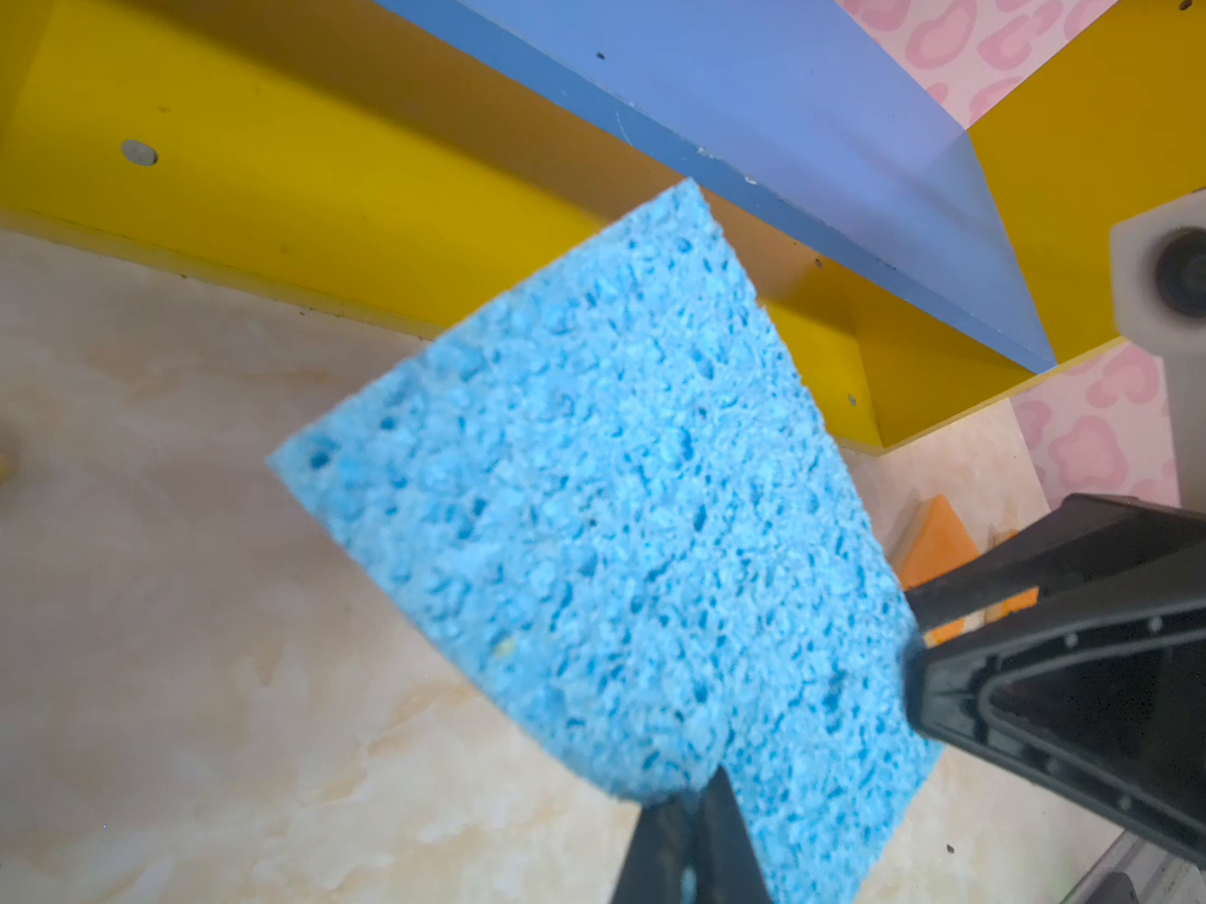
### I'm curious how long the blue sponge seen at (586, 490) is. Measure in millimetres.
117 millimetres, roughly.

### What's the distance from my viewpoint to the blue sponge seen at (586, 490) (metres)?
That's 0.083 metres.

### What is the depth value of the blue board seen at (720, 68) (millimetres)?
About 221 millimetres from the camera.

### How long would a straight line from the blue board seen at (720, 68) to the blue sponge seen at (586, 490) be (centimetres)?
Roughly 20.7 centimetres in a straight line.

